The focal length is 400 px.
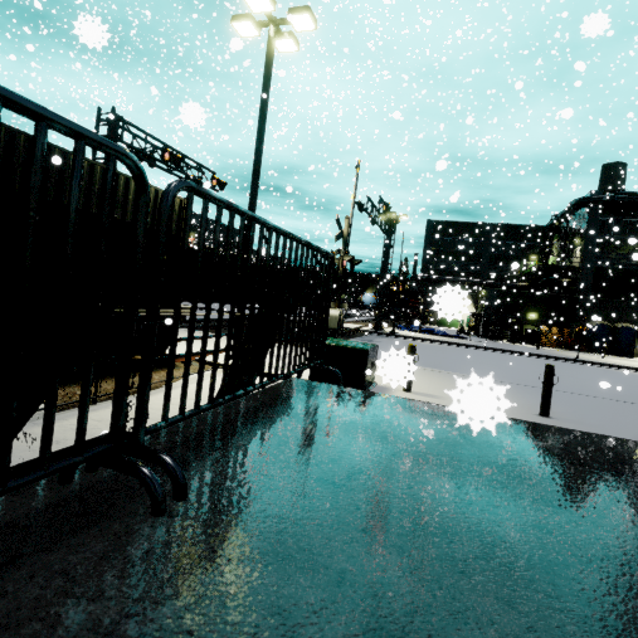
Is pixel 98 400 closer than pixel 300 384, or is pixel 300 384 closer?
pixel 300 384

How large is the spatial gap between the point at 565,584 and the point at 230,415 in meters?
1.48

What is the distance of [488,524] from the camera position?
131cm

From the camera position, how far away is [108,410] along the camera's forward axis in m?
6.62

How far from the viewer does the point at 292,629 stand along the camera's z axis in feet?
2.68

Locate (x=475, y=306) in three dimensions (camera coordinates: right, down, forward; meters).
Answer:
(21.63, -1.79, 55.90)

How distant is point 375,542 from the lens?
44.7 inches

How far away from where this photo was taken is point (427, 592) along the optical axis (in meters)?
0.97

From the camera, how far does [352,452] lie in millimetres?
1772

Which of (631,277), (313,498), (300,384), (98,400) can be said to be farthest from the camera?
(631,277)

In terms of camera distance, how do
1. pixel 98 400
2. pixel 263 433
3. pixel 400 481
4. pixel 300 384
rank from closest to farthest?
pixel 400 481
pixel 263 433
pixel 300 384
pixel 98 400

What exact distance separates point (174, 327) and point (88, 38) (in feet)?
5.47

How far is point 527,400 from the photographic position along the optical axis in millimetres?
10803

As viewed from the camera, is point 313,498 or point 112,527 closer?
point 112,527

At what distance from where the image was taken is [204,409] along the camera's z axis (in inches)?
63.2

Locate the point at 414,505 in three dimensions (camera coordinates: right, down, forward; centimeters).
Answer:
(32, 62, 137)

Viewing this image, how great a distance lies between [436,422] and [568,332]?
4059 centimetres

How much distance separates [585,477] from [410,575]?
1.23 metres

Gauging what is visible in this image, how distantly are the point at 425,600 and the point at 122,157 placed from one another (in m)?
1.31

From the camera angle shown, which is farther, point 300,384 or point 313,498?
point 300,384

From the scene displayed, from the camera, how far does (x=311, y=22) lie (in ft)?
35.4

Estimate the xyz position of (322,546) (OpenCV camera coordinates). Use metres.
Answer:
(0.01, 0.60, 1.09)

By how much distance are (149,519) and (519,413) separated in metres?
9.65
